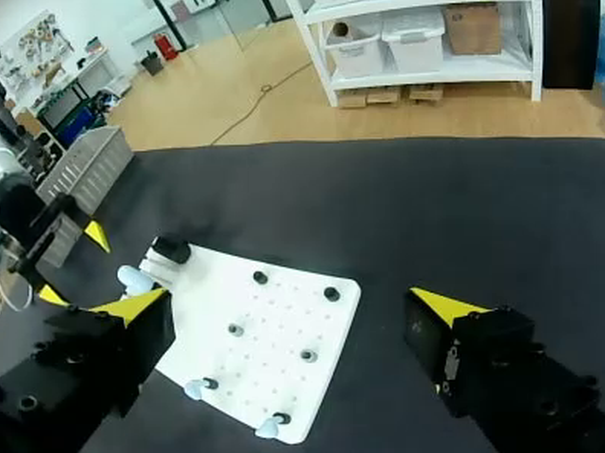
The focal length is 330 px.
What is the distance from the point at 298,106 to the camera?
1893mm

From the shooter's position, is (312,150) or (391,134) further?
(391,134)

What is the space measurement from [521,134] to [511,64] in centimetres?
38.0

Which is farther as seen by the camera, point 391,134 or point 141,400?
point 391,134

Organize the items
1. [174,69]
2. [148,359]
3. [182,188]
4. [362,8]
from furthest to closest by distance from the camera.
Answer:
[174,69]
[362,8]
[182,188]
[148,359]

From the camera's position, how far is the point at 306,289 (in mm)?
306

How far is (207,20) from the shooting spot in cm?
334.3

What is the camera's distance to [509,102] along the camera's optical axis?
4.144ft

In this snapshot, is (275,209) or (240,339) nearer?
(240,339)

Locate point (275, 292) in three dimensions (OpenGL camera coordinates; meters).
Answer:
(-0.026, -0.065, -0.316)

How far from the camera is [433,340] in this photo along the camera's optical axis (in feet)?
0.276

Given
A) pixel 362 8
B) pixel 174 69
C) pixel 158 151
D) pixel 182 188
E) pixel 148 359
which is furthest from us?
pixel 174 69

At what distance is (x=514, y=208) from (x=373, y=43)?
137.4 centimetres

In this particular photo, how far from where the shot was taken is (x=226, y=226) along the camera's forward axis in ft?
1.323

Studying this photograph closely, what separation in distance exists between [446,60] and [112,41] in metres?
4.613

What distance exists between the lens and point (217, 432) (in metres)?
0.253

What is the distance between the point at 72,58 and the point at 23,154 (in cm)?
259.1

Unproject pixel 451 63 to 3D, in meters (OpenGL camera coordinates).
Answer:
(0.750, 0.789, -1.334)

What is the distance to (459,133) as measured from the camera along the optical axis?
1300 mm

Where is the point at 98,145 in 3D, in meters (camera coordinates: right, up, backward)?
(-0.526, 0.191, -0.694)

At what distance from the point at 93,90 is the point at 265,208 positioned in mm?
4561

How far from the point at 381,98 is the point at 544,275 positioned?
60.93 inches

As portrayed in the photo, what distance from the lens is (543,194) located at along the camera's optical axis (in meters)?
0.259
